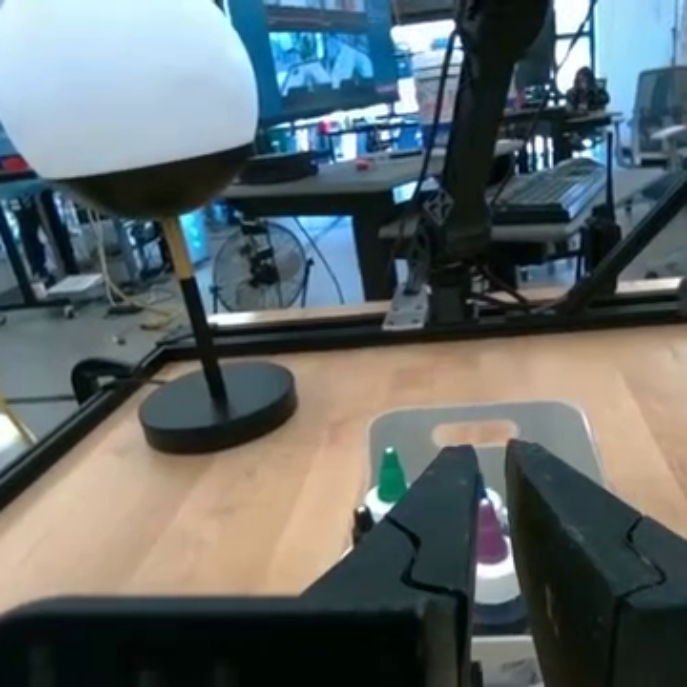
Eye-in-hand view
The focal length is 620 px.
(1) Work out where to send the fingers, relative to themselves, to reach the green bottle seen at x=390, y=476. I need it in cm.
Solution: left: 2.9 cm, down: 10.5 cm, forward: 16.6 cm
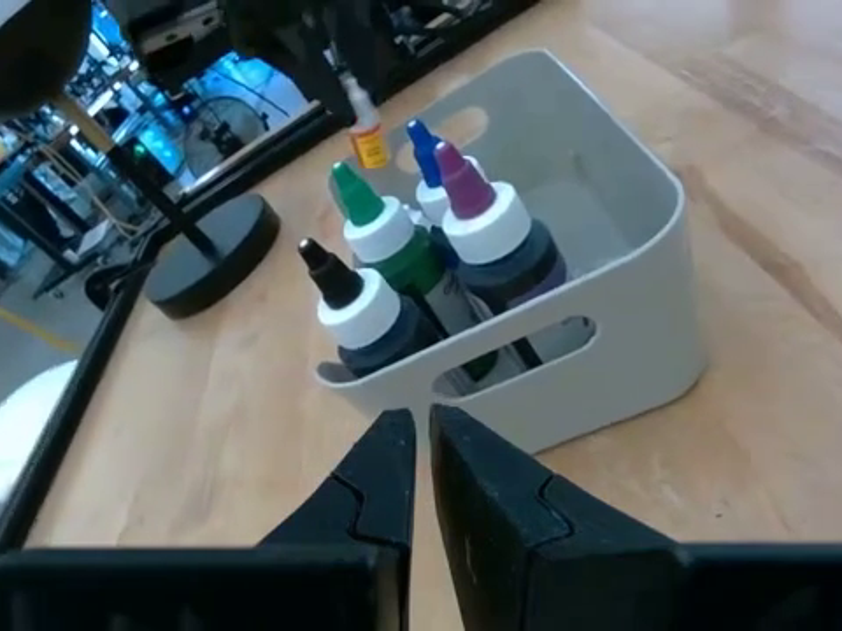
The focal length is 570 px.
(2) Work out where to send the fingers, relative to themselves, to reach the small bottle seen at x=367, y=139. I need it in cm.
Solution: left: 0.8 cm, up: 4.4 cm, forward: 21.9 cm
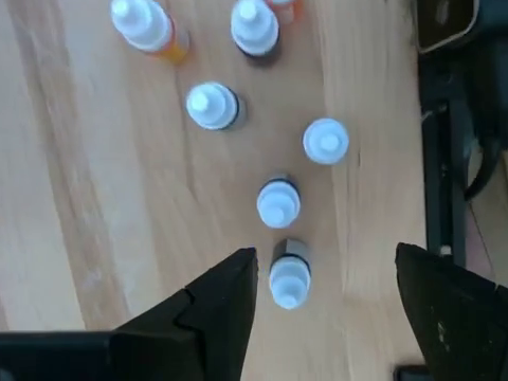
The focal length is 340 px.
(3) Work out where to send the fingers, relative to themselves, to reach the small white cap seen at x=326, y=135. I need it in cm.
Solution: right: 0.1 cm, up: 3.4 cm, forward: 2.2 cm
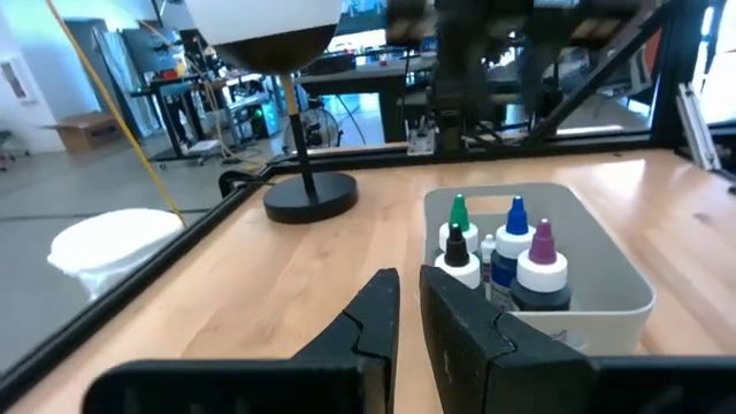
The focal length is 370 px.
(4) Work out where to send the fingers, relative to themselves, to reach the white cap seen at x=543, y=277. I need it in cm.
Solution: right: 9.1 cm, down: 5.6 cm, forward: 9.7 cm
